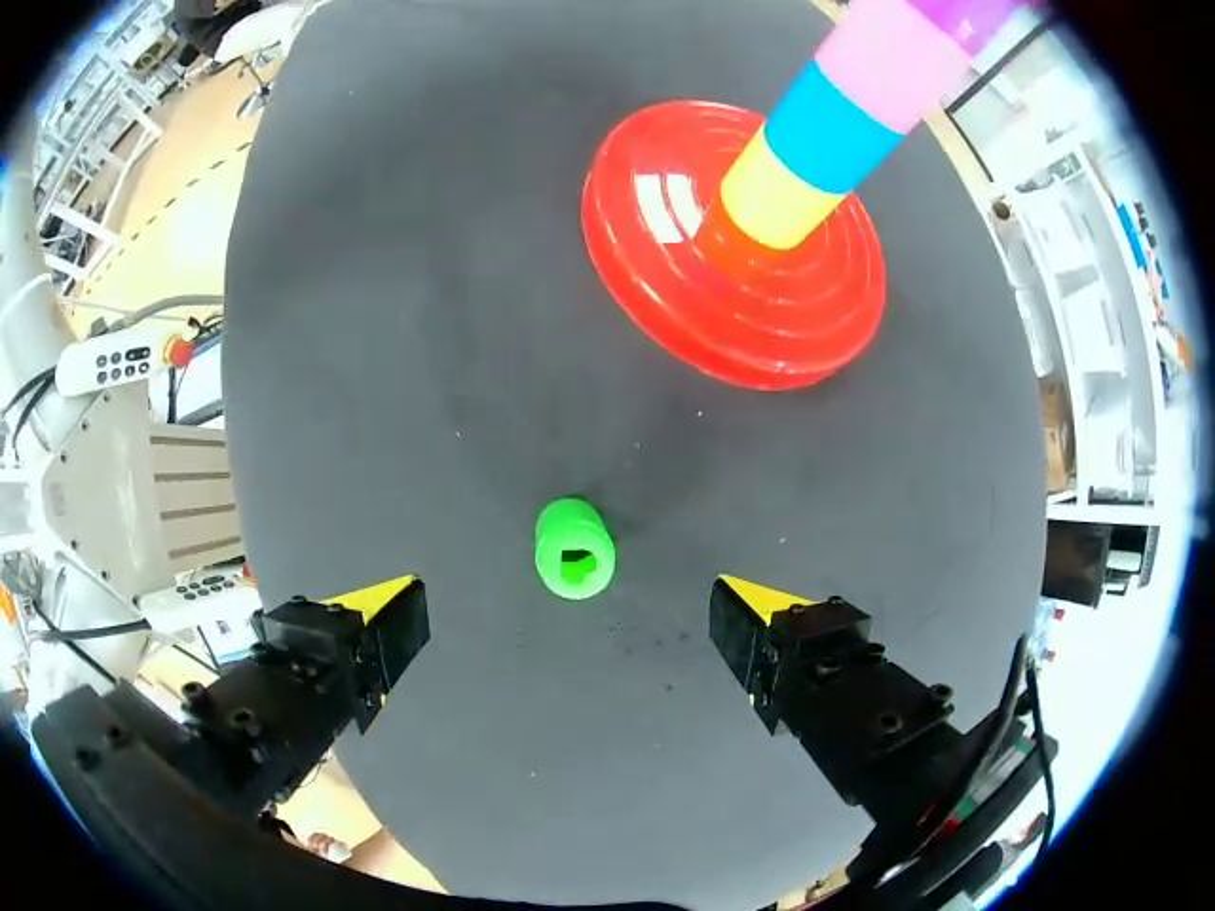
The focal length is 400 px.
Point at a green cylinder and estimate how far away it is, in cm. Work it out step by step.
Location: (576, 549)
Edges: (536, 548), (614, 548)
Apparent size = 614 − 536 = 78 px
Physical size ≈ 2.2 cm
Depth = focal length × physical size / apparent size = 400 × 2.2 / 78 = 11.3 cm
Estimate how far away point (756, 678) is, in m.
0.073
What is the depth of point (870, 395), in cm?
17.3
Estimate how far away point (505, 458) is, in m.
0.163
